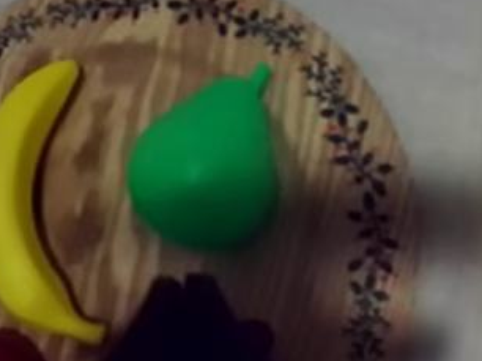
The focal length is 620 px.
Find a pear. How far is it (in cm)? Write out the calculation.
Pixel: (205, 171)
Edge pixels: (195, 92), (207, 250)
Apparent span = √((207 − 195)² + (250 − 92)²) = 158 px
True span ≈ 7.1 cm
Depth = focal length × true span / apparent span = 620 × 7.1 / 158 = 27.9 cm
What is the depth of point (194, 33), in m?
0.320
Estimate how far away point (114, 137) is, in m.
0.321
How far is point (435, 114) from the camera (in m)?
0.295
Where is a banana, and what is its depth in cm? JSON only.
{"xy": [18, 223], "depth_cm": 28.9}
